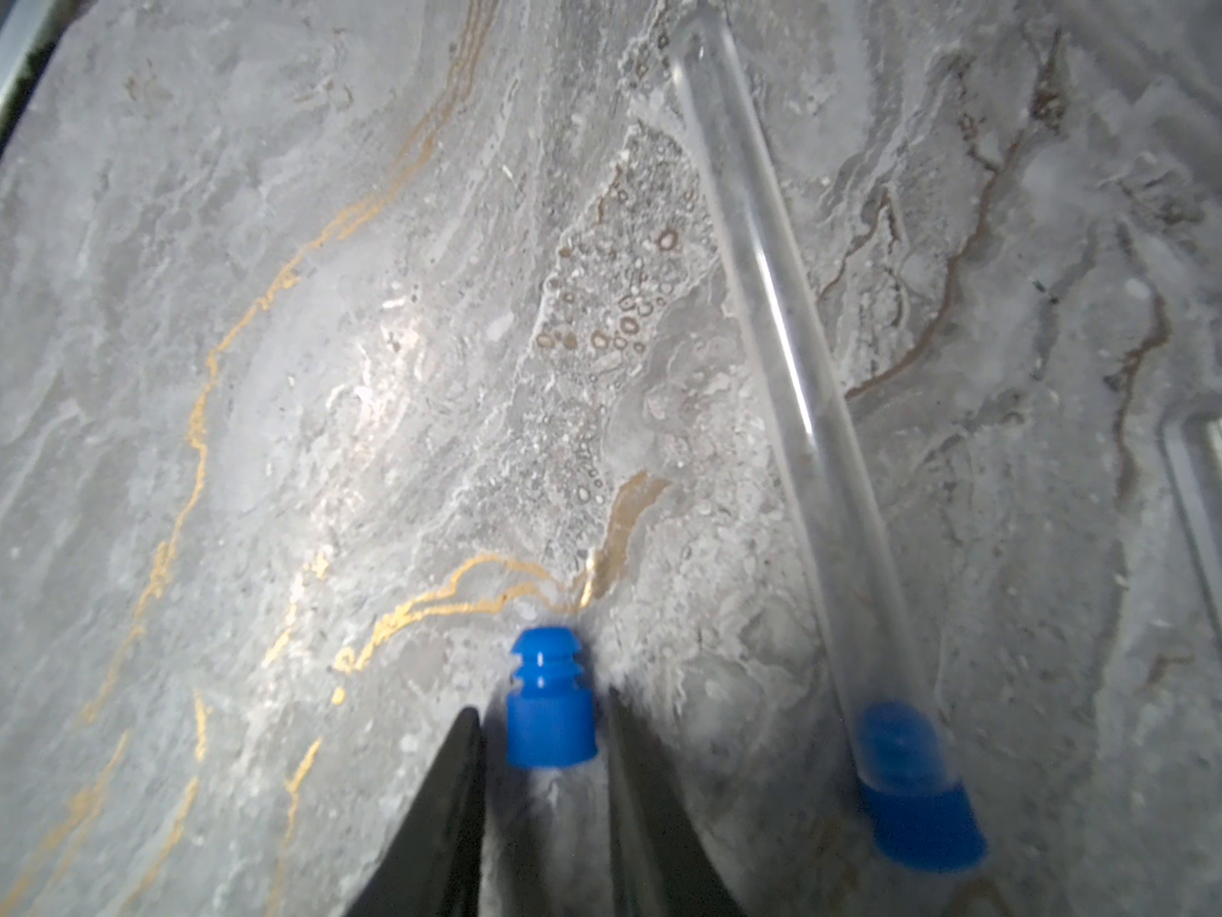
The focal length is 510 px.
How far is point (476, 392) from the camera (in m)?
0.110
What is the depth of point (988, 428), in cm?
10.6
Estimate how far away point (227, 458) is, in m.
0.109
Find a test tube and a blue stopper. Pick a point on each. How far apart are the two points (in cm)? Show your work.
Test tube: at (787, 380), depth ≈ 10.8 cm
Blue stopper: at (550, 714), depth ≈ 9.0 cm
Offset across the image ≈ 7.6 cm
Depth offset = 10.8 − 9.0 = 1.8 cm
Total distance = √(offset across the image² + depth offset²) = √(7.6² + 1.8²) = 7.8 cm
